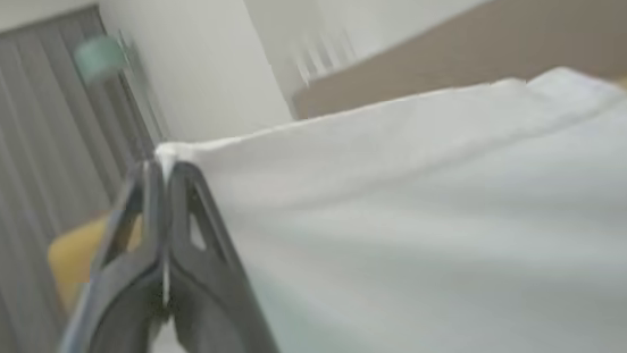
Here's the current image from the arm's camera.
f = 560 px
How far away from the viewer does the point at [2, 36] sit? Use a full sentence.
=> The estimated depth of the point at [2, 36] from the camera is 3.17 m.
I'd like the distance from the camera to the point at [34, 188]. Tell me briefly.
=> The camera depth at the point at [34, 188] is 3.18 m.
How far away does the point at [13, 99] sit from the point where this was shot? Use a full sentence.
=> The camera sees the point at [13, 99] at a depth of 3.16 m.
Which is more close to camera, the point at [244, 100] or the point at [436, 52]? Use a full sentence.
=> Between the point at [436, 52] and the point at [244, 100], the nearer to the camera turns out to be the point at [436, 52].
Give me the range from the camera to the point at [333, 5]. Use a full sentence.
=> The camera is separated from the point at [333, 5] by 2.01 m.
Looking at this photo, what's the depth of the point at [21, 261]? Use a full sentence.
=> In camera coordinates, the point at [21, 261] has a depth of 3.10 m.
